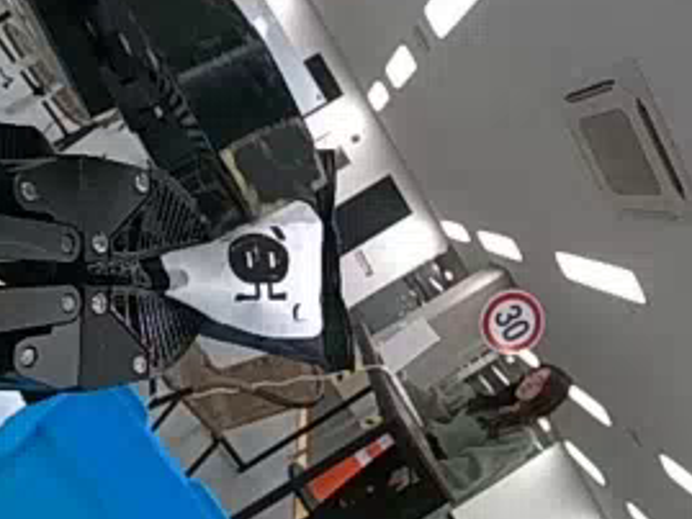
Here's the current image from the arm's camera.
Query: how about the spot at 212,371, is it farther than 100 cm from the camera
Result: Yes
